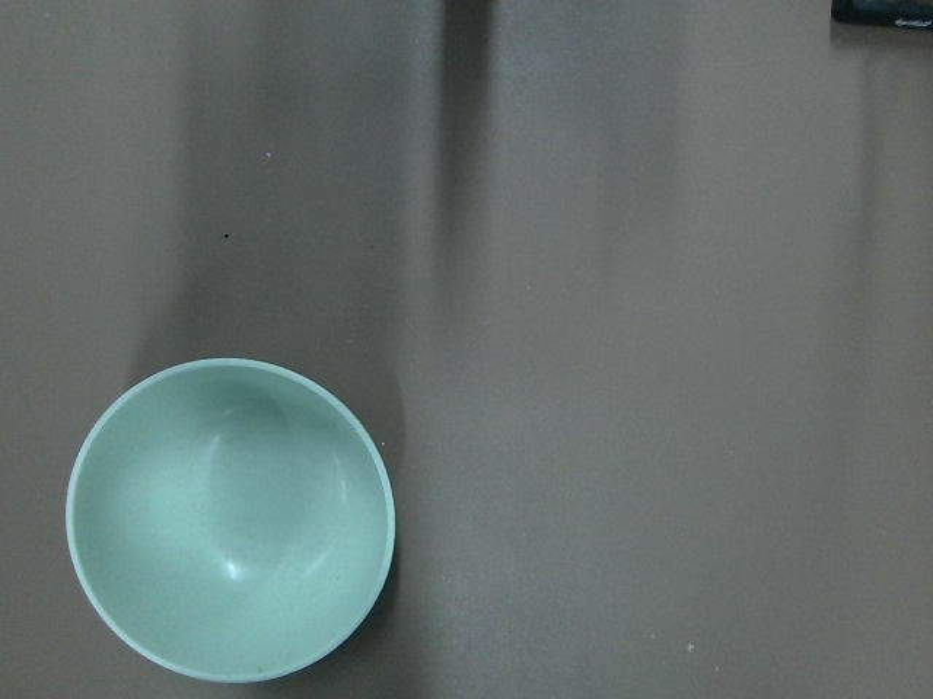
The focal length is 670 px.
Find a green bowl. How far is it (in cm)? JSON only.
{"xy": [231, 510], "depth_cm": 33.0}
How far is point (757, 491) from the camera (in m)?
0.33
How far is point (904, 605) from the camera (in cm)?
33.5
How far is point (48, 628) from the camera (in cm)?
33.7
